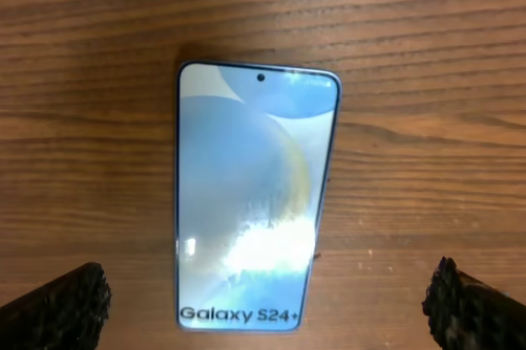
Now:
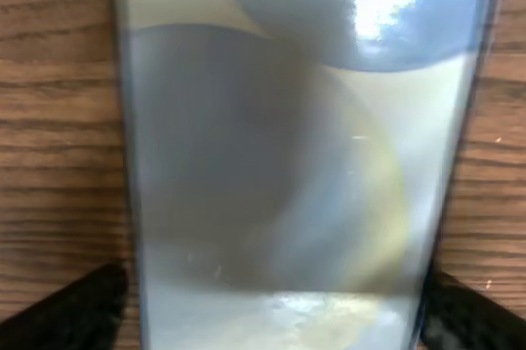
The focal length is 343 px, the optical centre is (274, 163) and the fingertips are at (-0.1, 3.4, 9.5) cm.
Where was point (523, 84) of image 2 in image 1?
[368, 126]
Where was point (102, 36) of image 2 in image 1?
[168, 101]
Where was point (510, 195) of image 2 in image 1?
[367, 177]
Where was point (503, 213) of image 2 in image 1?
[364, 186]
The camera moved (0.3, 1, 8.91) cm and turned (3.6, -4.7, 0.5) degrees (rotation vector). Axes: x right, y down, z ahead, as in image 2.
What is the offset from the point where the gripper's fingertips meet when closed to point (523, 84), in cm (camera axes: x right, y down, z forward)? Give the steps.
Match in image 1: (368, 126)
Lens distortion: small
Without the rotation = (368, 126) rotated by (-3.6, 4.7, -0.5) degrees = (398, 146)
Disparity in x = 398 - 523 = -125 px
Pixels from centre = 398 - 274 = 124 px
Depth = (focal length * move right - pixels from centre * move ahead) / disparity = (343 * 0.3 - 124 * 8.91) / (-125) = (102.9 - 1104.84) / (-125) = -1001.94 / (-125) = 8.0 cm
Right of the camera = (x - centre x) * depth / focal length = (523 - 274) * 8.0 / 343 = 5.8 cm
Down from the camera = (y - centre y) * depth / focal length = (84 - 163) * 8.0 / 343 = -1.8 cm
From the fingertips = (right, down, depth) - fingertips = (5.8, -1.8, 8.0) - (-0.1, 3.4, 9.5) = (5.9, -5.2, -1.5) cm
If I closed now, would that point be between the fingertips? no
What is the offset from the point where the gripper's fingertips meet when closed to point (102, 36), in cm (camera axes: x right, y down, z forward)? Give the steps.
Match in image 1: (168, 101)
Lens distortion: small
Without the rotation = (168, 101) rotated by (-3.6, 4.7, -0.5) degrees = (199, 125)
Disparity in x = 199 - 102 = 97 px
Pixels from centre = 199 - 274 = -75 px
Depth = (focal length * move right - pixels from centre * move ahead) / disparity = (343 * 0.3 - (-75) * 8.91) / 97 = (102.9 - (-668.25)) / 97 = 771.15 / 97 = 8.0 cm
Right of the camera = (x - centre x) * depth / focal length = (102 - 274) * 8.0 / 343 = -4.0 cm
Down from the camera = (y - centre y) * depth / focal length = (36 - 163) * 8.0 / 343 = -3.0 cm
From the fingertips = (right, down, depth) - fingertips = (-4.0, -3.0, 8.0) - (-0.1, 3.4, 9.5) = (-3.9, -6.4, -1.5) cm
If I closed now, would that point be between the fingertips? no
